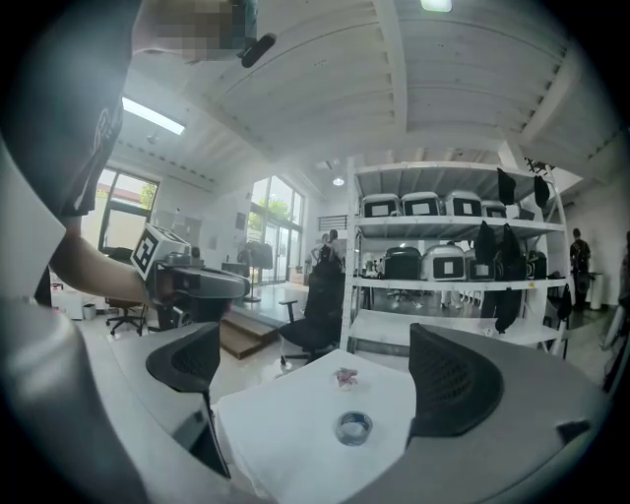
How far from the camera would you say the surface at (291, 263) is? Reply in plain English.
From where the picture was taken, the surface at (291, 263) is about 624.9 centimeters away.

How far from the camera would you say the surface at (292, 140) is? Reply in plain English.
From where the picture was taken, the surface at (292, 140) is about 189.6 centimeters away.

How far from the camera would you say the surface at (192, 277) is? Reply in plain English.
From where the picture was taken, the surface at (192, 277) is about 15.8 centimeters away.

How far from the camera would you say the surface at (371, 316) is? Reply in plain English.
From where the picture was taken, the surface at (371, 316) is about 132.1 centimeters away.

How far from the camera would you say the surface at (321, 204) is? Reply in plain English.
From where the picture was taken, the surface at (321, 204) is about 633.1 centimeters away.

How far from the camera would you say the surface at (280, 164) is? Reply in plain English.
From where the picture was taken, the surface at (280, 164) is about 217.8 centimeters away.

